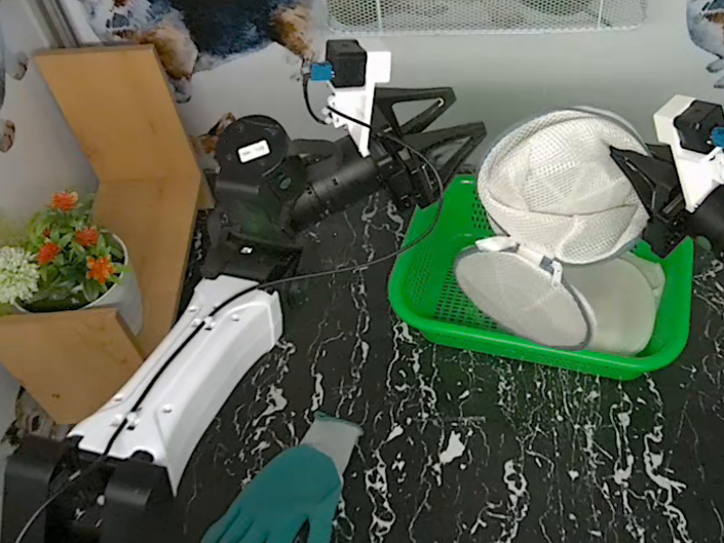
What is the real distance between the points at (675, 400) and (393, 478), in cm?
36.8
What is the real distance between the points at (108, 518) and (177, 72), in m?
0.831
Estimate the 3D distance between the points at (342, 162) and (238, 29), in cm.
52.6
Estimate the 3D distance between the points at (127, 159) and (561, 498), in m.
0.769
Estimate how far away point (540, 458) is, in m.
0.928
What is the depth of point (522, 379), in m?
0.998
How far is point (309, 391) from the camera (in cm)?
99.7
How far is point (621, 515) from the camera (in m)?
0.885
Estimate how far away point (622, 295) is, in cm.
101.4
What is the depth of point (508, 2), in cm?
98.2
